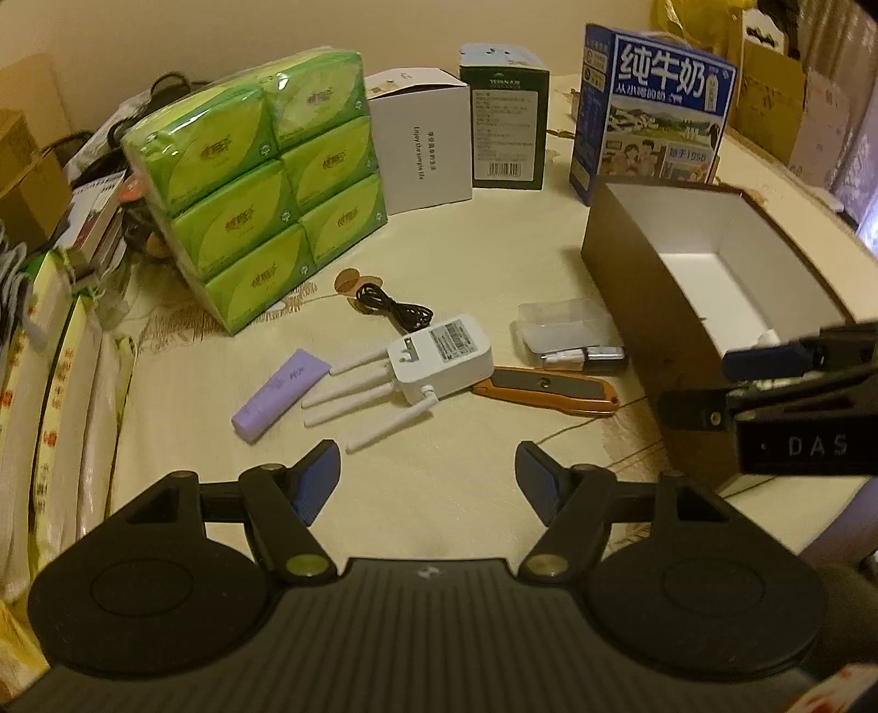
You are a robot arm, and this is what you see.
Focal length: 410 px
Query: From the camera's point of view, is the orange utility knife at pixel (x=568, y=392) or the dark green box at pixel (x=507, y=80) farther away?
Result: The dark green box, it's more distant.
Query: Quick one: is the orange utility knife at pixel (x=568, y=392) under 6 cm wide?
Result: yes
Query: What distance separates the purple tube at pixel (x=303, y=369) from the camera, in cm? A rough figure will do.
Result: About 39 cm.
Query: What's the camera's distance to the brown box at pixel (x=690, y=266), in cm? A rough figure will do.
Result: It's 47 cm away.
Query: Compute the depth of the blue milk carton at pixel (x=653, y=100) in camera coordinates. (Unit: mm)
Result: Depth: 425 mm.
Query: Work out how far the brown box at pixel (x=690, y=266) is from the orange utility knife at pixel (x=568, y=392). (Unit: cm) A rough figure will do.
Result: Around 31 cm, point to point.
